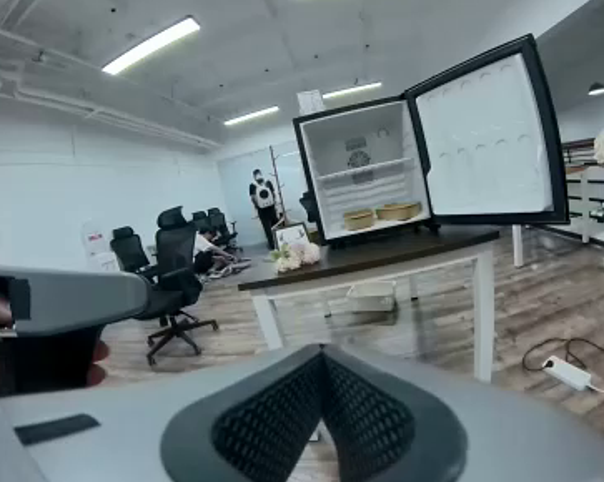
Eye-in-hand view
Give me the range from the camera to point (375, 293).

About 1.87 meters.

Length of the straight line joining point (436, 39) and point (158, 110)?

About 5.29 meters.

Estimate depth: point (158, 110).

About 4.31 meters.

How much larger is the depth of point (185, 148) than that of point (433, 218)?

About 4.70 meters.

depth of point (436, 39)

About 3.07 meters.

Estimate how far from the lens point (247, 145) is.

About 5.72 meters.

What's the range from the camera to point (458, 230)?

About 0.74 meters.

